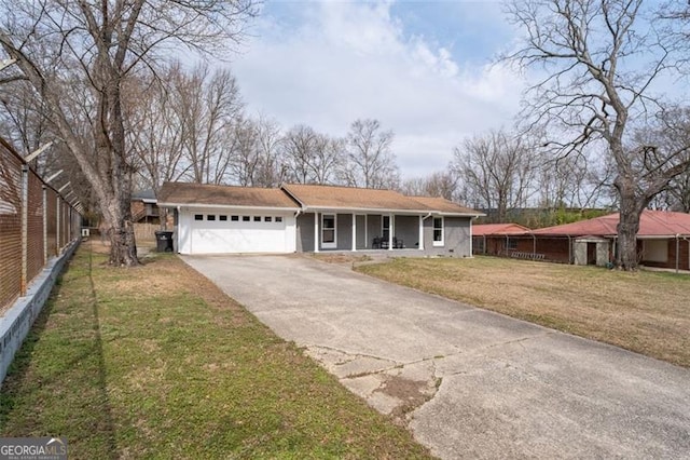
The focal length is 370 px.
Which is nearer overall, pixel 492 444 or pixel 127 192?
pixel 492 444

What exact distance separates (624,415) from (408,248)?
16.2m

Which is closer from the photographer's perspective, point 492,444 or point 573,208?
point 492,444

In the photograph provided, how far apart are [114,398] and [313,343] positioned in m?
2.19

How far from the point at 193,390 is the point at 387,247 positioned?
16.0 meters

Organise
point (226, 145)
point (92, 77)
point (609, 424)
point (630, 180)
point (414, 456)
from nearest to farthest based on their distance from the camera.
point (414, 456), point (609, 424), point (92, 77), point (630, 180), point (226, 145)

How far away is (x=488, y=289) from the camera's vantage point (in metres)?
9.11

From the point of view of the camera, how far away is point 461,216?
67.8ft

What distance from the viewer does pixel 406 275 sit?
10773 mm

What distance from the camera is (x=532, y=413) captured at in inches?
121

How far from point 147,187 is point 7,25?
29853 mm

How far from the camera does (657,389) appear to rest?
3.62 m

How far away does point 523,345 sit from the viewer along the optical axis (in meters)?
4.87

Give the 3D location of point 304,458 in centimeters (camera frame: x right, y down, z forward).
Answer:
(-25, 143, 232)

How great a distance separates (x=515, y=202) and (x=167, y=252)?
34664 mm

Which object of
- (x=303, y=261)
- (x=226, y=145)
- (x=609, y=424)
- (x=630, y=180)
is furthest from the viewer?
(x=226, y=145)

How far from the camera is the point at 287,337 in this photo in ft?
15.8

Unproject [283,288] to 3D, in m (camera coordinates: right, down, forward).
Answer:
(-1.36, 1.29, 8.14)

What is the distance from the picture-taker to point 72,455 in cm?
226

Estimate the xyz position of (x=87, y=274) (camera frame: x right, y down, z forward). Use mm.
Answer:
(-6213, 1081, 8969)

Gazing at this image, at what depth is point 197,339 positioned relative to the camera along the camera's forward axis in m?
4.46

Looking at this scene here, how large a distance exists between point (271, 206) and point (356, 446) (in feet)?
46.3

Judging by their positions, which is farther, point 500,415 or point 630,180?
point 630,180
